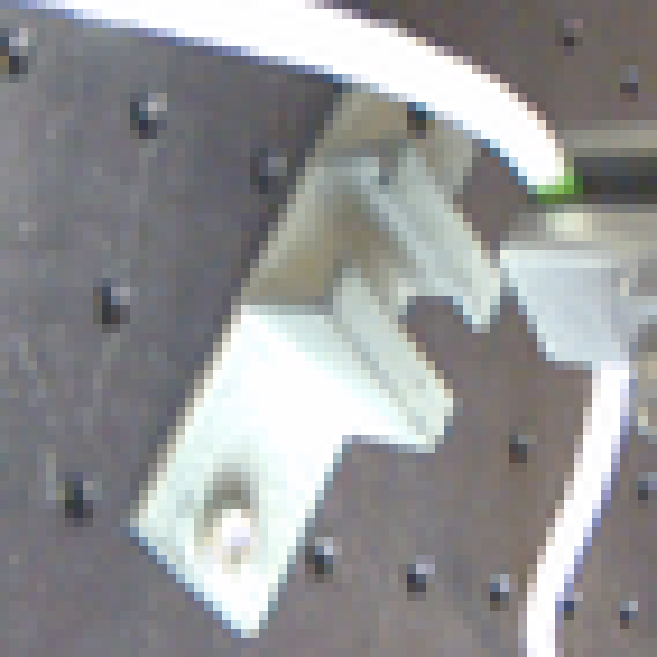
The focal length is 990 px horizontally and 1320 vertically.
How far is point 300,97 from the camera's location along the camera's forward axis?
7.12 inches

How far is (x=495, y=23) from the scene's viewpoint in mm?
211

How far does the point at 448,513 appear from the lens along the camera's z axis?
0.671ft

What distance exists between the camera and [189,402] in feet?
0.55

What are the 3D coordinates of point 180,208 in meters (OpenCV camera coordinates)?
(-0.025, -0.015, 0.167)

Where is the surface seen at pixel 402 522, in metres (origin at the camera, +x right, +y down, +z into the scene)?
(0.015, 0.029, 0.197)

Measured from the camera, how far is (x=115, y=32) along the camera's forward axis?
0.520ft

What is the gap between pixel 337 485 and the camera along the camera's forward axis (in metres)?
0.19

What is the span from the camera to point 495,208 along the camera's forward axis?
21.2 cm

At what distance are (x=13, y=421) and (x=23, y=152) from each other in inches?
1.25

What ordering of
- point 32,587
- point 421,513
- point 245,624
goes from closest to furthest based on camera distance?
point 32,587 → point 245,624 → point 421,513

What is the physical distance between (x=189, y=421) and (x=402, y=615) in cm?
6.0

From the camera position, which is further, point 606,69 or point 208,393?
point 606,69

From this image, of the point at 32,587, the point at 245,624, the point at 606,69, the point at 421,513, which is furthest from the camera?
the point at 606,69

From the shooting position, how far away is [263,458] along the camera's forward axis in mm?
174

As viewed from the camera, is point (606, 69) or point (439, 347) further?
point (606, 69)

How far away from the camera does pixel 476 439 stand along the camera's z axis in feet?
0.69

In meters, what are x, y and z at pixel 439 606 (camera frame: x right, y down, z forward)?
(0.023, 0.044, 0.204)

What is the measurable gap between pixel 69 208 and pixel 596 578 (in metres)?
0.15

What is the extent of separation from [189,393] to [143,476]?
0.045 ft

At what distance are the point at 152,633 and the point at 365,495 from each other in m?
0.05

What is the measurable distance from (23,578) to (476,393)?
0.10m

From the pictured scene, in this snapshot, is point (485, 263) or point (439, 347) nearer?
point (485, 263)
